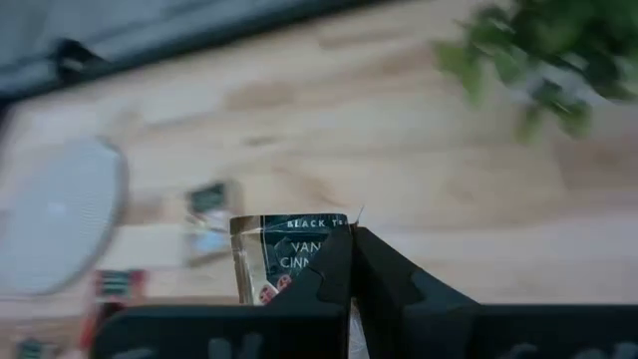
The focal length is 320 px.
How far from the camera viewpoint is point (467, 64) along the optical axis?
0.650 feet

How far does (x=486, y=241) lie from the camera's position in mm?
234

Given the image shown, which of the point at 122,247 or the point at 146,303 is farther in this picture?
the point at 122,247

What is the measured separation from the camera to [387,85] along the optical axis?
0.309 m

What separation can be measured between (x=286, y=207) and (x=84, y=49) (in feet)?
1.522

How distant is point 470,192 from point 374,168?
79 mm

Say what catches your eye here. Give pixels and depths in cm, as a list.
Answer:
- dark-printed sachet (284, 261): 11.2 cm

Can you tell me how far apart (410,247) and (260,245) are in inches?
6.51

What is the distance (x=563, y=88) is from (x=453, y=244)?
123 mm

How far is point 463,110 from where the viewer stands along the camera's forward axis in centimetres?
27.5

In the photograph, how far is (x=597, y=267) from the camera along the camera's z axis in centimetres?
20.7

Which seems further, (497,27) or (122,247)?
(122,247)

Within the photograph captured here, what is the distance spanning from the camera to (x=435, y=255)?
24.2 centimetres

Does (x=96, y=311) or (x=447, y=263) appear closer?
(x=447, y=263)

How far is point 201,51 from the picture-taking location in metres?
0.418

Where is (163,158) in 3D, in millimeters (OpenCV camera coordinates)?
(-182, -28, 375)

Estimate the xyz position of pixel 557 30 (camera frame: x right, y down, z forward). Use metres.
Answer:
(0.123, -0.079, 0.167)

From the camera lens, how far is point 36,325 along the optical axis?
1.147 feet
